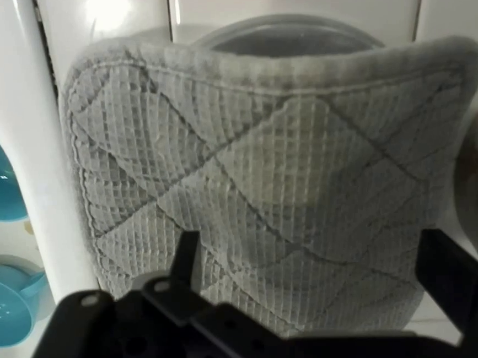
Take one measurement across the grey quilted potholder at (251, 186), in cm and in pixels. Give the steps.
Real span: about 16.2 cm
Edge pixels: (76, 187), (446, 185)
Span in pixels = sqrt((446 - 76)^2 + (187 - 185)^2) = 370 px
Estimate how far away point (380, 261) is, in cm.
18.4
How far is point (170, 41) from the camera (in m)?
0.18
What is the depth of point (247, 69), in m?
0.11
